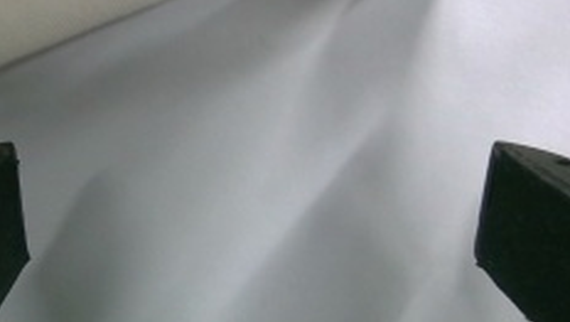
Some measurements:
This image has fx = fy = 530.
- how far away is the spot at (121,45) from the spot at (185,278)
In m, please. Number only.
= 0.063
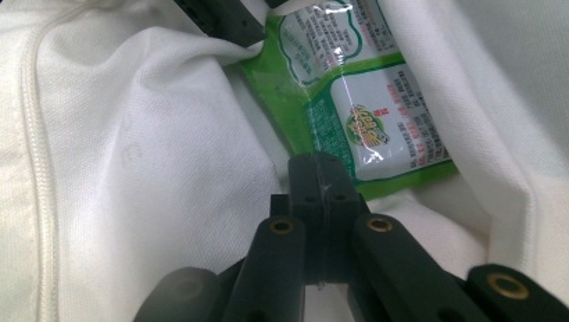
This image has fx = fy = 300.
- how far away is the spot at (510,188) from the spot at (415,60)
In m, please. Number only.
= 0.055
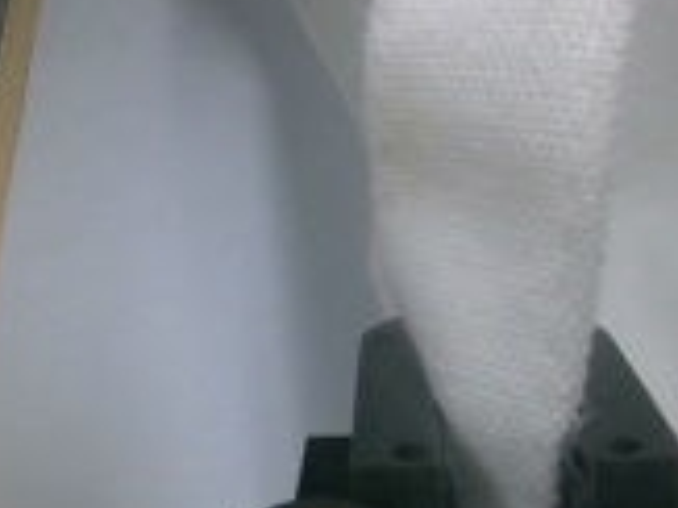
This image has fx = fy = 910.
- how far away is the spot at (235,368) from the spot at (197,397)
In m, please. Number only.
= 0.012
